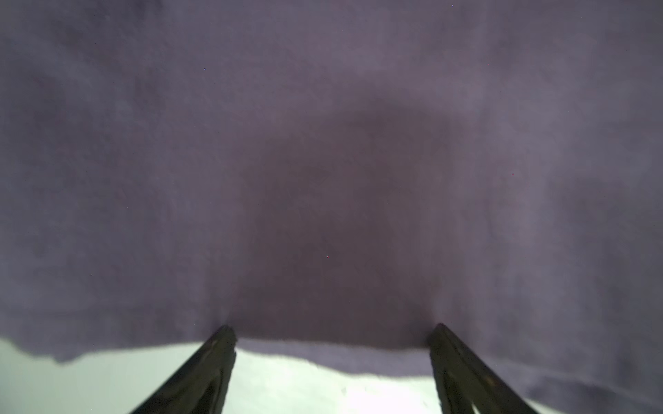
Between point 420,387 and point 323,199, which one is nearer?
point 323,199

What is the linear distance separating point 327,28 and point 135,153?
0.092 m

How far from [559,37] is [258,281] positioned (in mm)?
148

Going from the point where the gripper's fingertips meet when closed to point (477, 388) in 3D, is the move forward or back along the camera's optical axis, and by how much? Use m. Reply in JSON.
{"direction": "back", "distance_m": 0.030}

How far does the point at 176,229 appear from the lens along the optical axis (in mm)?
100

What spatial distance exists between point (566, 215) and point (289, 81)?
0.402ft

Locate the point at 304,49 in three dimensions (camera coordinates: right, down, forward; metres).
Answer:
(-0.011, -0.059, 0.095)

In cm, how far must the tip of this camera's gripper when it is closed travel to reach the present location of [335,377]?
5.1

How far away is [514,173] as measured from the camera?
0.305 feet

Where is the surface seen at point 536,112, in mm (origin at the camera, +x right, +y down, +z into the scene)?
(80, -33, 90)

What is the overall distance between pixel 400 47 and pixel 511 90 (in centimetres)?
4.5

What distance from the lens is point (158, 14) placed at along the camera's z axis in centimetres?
9.1

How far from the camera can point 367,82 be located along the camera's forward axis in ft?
0.315

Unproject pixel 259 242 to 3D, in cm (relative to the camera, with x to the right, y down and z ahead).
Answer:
(-3.1, 1.6, 10.3)

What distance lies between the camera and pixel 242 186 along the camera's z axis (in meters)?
0.102

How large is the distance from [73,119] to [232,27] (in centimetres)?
6.9

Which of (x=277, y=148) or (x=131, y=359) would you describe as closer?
(x=277, y=148)

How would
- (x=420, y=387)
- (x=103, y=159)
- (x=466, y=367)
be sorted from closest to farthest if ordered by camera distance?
(x=466, y=367) < (x=103, y=159) < (x=420, y=387)

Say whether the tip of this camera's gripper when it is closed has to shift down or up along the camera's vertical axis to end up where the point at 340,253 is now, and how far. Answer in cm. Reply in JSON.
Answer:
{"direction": "up", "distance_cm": 3.0}

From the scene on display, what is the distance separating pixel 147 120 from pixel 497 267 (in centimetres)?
15.6

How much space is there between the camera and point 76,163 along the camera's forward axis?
0.292 ft

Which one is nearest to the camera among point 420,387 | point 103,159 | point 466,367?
point 466,367

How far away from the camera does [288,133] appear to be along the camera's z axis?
0.099 meters

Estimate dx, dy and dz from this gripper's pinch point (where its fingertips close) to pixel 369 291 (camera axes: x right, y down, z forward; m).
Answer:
(0.017, -0.014, 0.007)

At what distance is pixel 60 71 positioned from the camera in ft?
0.281

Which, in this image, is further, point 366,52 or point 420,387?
point 420,387

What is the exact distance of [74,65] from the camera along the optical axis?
0.087 metres
